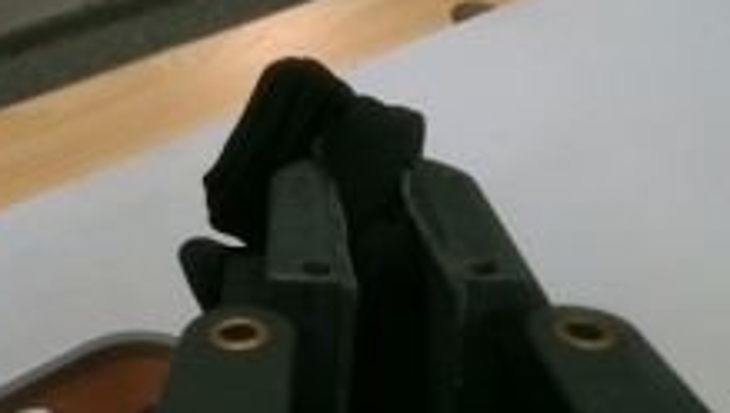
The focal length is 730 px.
Of the spot at (255, 58) and the spot at (128, 188), the one sitting further away is the spot at (255, 58).
The photo places the spot at (75, 301) at a depth of 0.350 meters.
Seen from the camera, the spot at (455, 404) lies at a depth of 0.082 meters.
Going straight from the spot at (455, 404) to the spot at (291, 84) covers 0.072 meters.
The distance between the lens and the spot at (291, 84) is 0.134 meters.
As far as I can tell, the spot at (78, 398) is 0.246 meters from the camera.
Going straight from the spot at (78, 224) to the spot at (78, 398) covers 0.155 meters.
The range from the camera to the spot at (78, 224) is 0.379 meters.
